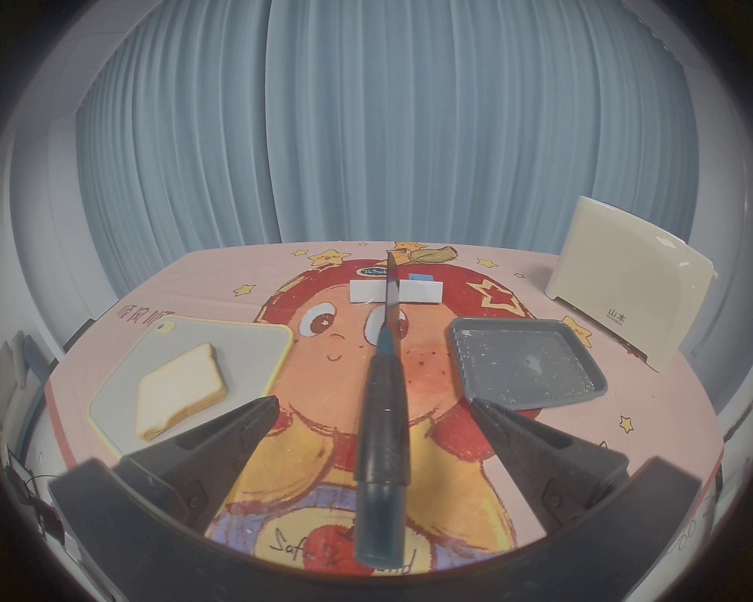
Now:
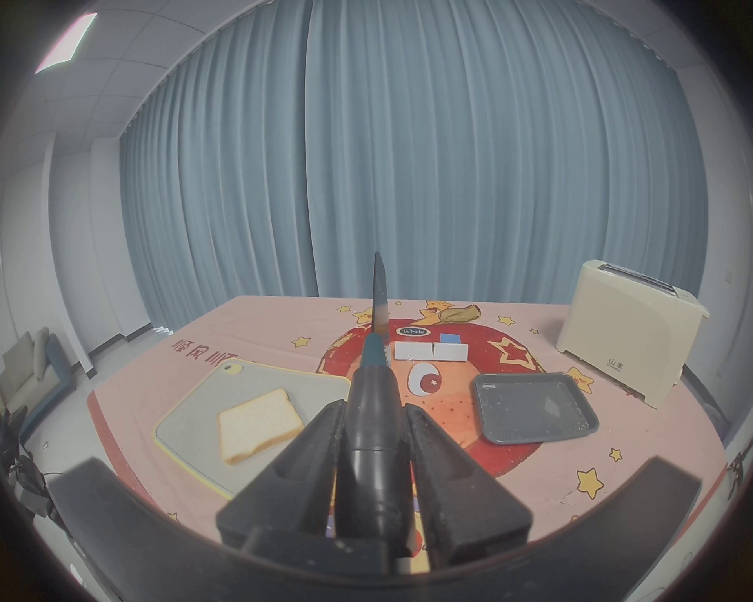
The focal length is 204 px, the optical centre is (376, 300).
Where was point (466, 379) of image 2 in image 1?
[441, 325]
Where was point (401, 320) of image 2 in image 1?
[363, 260]
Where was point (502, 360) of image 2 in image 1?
[485, 303]
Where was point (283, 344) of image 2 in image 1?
[224, 294]
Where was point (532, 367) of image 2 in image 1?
[520, 313]
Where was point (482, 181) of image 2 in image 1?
[463, 123]
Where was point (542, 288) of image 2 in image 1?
[522, 241]
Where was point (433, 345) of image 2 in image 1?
[399, 284]
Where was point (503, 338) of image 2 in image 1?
[484, 280]
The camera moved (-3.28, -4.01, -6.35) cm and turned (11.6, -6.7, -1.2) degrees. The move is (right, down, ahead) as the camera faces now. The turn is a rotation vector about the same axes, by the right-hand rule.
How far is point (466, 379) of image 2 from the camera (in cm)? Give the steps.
Match in image 1: (441, 325)
Lens distortion: too large to triangulate
Depth: about 26.5 cm
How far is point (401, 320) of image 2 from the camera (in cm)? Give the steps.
Match in image 1: (363, 260)
Lens distortion: small
Without the rotation = (363, 260) rotated by (-11.6, 6.7, 1.2) degrees = (387, 302)
Parallax in y = 302 - 320 = -18 px
Pixels from centre = 302 - 300 = 2 px
Depth = (focal length * move down - pixels from centre * move ahead) / parallax = (204 * (-4.01) - 2 * (-6.35)) / (-18) = (-818.04 - (-12.7)) / (-18) = -805.34 / (-18) = 44.7 cm
